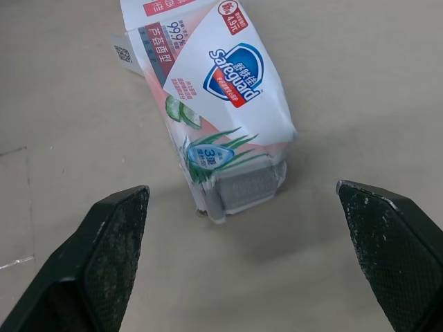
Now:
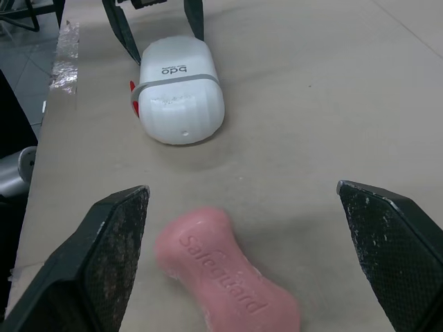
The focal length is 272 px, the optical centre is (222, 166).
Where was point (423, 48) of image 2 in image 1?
out of view
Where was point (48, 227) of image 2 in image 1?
[12, 114]
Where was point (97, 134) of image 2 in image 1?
[55, 14]
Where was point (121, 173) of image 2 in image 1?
[87, 53]
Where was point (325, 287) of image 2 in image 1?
[321, 148]
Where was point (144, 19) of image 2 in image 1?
out of view
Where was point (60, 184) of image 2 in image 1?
[19, 70]
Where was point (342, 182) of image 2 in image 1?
on the gripper
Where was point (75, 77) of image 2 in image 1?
out of view
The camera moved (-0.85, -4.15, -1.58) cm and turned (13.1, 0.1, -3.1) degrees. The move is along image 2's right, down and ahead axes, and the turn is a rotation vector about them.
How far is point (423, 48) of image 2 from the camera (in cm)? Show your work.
Same point in image 1: out of view, so can't triangulate
Depth ≈ 27.3 cm
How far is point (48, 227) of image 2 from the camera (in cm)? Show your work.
Same point in image 1: (12, 114)
Lens distortion: small
Corrected for the turn = (12, 114) rotated by (-13.1, -0.1, 3.1) degrees = (17, 166)
Parallax in y = 166 − 227 = -61 px
Pixels from centre = 166 − 166 = 0 px
Depth = (focal length × move down − pixels from centre × move ahead) ÷ parallax = (272 × (-4.15) − 0 × (-1.58)) ÷ (-61) = (-1128.8 − 0) ÷ (-61) = -1128.8 ÷ (-61) = 18.5 cm
